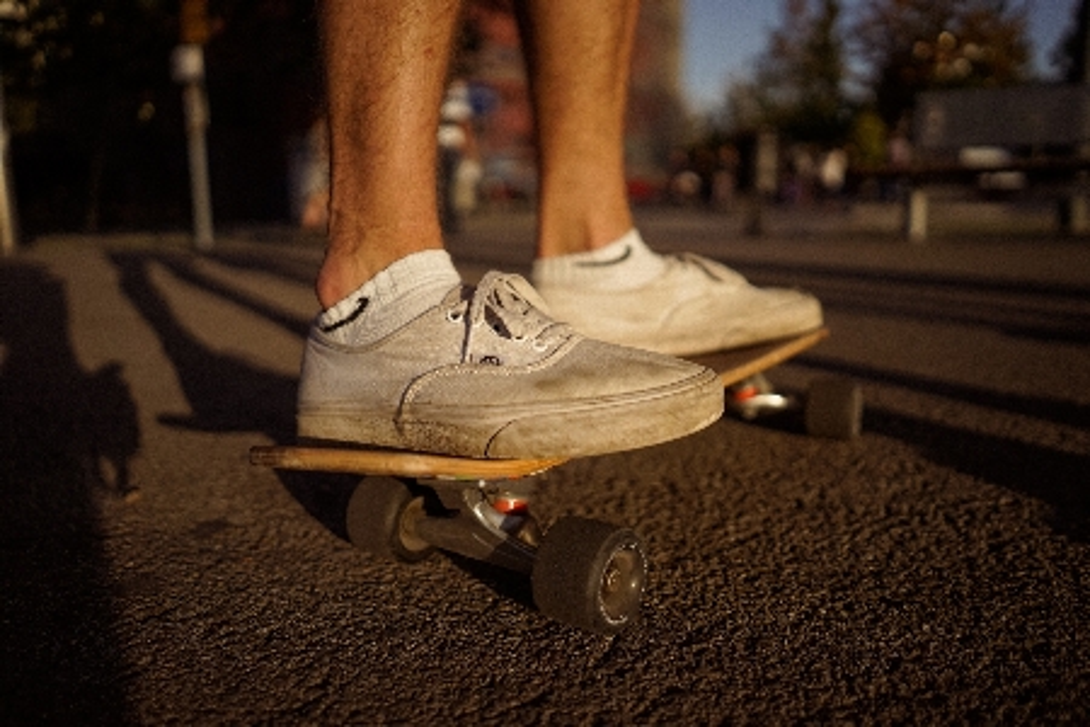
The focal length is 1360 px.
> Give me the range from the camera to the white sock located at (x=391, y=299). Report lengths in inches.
35.6 inches
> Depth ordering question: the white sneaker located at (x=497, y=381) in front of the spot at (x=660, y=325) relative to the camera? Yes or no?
Yes
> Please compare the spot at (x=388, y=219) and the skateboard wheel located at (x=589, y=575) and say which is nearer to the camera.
The skateboard wheel located at (x=589, y=575)
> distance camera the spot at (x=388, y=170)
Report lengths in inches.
35.9 inches
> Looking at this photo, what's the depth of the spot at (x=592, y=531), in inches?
32.0 inches
